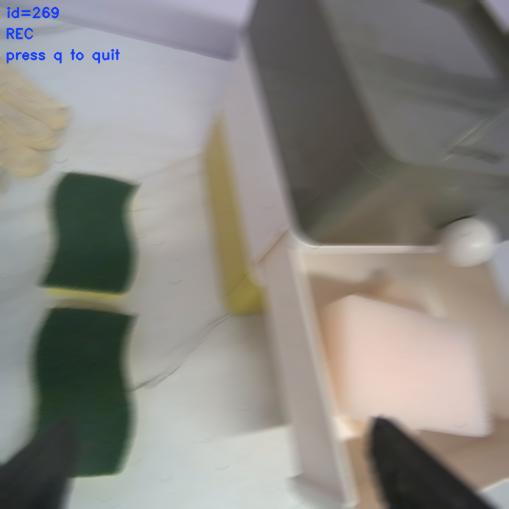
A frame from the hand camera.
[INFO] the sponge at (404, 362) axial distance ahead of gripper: 0.084 m
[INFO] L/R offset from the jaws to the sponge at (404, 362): right: 0.115 m
